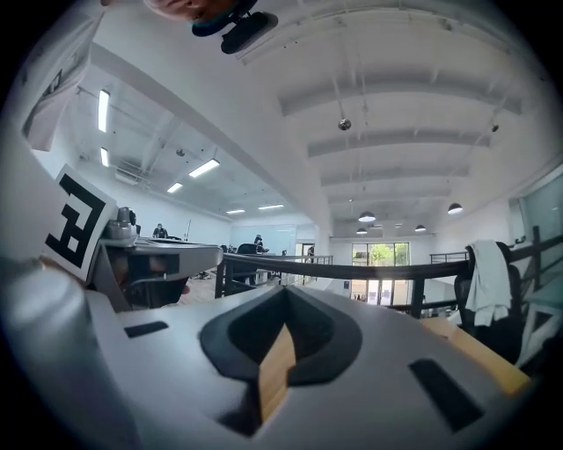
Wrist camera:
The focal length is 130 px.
Q: Which is closer to where the photo was taken from, point <345, 167> or point <319, 187>? Answer in a sentence.
A: Point <345, 167> is nearer.
Q: How far apart, point to point, are point <359, 182> and point <269, 149>? Tell me briefly.
A: 3.56 m
Q: whether point <366, 270> is farther from the viewer than point <359, 182>
Return a boolean.
A: false
